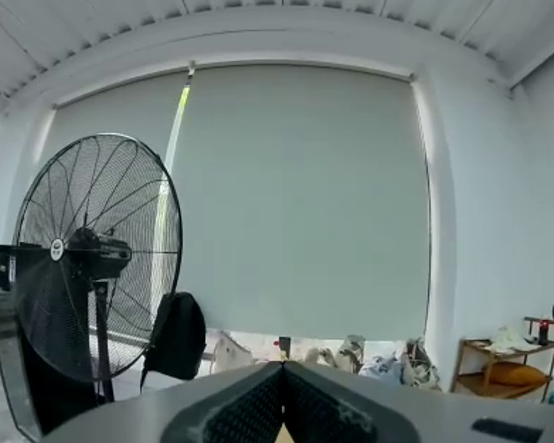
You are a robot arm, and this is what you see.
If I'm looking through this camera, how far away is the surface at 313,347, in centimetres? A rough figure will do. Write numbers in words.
one hundred nine centimetres
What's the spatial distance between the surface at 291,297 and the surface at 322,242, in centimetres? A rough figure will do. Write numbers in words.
thirty-seven centimetres
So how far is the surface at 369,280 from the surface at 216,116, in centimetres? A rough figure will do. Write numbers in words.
one hundred forty-nine centimetres
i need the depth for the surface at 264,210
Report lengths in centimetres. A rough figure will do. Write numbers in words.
one hundred twenty-nine centimetres
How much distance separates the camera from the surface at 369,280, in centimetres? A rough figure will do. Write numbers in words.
one hundred seventeen centimetres
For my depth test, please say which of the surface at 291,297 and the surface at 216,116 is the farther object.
the surface at 216,116
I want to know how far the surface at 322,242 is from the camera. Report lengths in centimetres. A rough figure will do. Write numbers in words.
one hundred twenty-three centimetres
